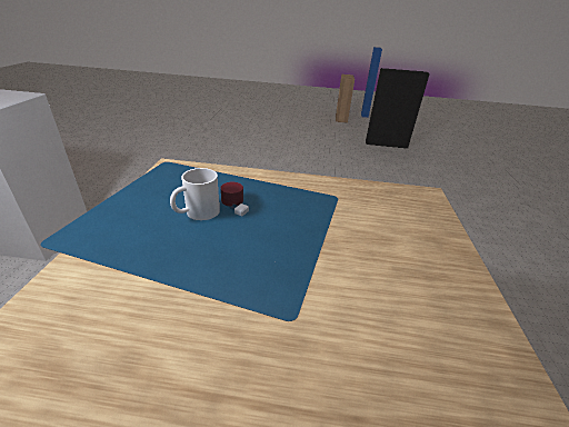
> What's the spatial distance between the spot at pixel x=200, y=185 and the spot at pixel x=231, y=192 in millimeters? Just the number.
95
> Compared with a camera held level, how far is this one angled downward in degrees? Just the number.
34
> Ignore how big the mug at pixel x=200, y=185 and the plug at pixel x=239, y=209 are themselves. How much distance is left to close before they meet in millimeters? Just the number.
22
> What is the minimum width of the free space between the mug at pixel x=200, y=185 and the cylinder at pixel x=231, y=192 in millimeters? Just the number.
14
